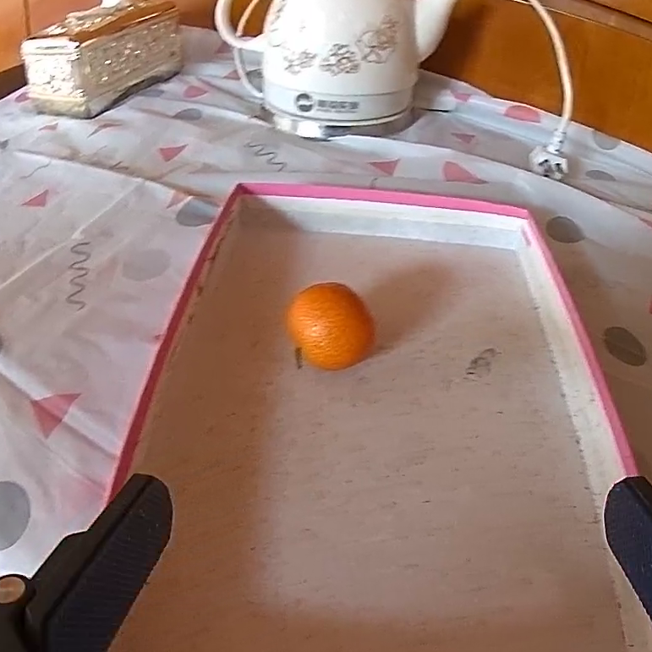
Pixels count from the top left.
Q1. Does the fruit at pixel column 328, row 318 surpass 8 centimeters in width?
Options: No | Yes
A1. No

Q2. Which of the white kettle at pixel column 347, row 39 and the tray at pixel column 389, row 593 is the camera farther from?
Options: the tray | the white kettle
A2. the white kettle

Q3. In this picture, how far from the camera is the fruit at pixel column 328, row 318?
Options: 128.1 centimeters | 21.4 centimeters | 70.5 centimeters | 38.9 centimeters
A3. 21.4 centimeters

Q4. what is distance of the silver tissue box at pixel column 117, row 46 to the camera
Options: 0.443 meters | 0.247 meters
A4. 0.443 meters

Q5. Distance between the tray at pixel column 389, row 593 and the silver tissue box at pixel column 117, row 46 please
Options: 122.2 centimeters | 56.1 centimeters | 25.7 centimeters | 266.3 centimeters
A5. 56.1 centimeters

